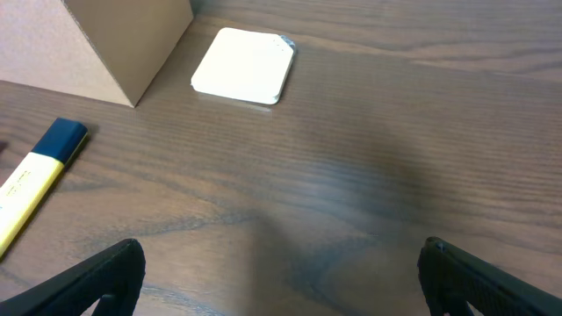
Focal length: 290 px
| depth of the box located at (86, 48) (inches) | 7.7 |
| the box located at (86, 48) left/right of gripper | left |
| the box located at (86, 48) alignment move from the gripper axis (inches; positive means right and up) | -5.2, 2.3 |
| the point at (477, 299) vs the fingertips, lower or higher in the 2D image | lower |
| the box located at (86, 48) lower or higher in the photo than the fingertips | higher |
